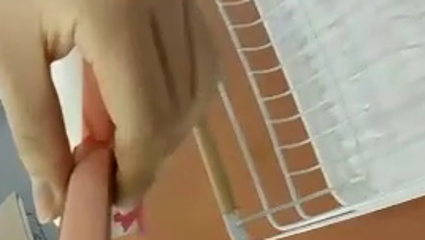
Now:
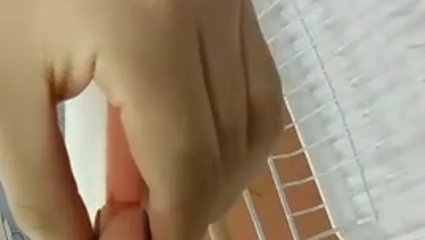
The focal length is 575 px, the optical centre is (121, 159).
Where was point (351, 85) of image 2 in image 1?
[343, 53]
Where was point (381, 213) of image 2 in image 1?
[372, 173]
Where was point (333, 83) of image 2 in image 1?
[327, 52]
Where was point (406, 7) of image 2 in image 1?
out of view
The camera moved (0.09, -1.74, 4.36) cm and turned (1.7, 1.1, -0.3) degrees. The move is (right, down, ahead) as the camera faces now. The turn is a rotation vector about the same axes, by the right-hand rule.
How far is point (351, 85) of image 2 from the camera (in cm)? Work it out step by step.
Same point in image 1: (343, 53)
Lens distortion: too large to triangulate
Depth by eye ≈ 45.3 cm
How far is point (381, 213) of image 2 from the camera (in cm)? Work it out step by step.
Same point in image 1: (372, 173)
Lens distortion: too large to triangulate
Depth by eye ≈ 44.5 cm
